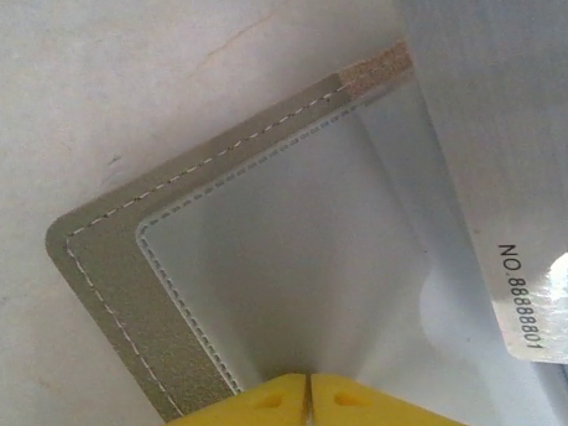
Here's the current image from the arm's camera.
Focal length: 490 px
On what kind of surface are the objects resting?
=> A pale, light-coloured flat surface
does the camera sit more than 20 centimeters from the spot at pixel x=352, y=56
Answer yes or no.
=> no
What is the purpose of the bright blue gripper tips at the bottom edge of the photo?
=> The gripper tips are yellow rather than blue, and their purpose cannot be determined from the photo alone.
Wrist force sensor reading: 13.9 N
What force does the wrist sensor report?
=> 13.9 N
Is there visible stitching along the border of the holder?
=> Yes, there is.
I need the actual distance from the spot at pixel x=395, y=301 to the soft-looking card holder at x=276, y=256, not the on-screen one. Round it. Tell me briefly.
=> approx 3 centimeters
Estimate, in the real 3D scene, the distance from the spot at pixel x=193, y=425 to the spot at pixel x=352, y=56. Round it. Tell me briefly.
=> About 7 centimeters, straight-line.
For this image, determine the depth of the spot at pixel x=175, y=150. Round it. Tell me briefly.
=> Estimated at 9 centimeters.
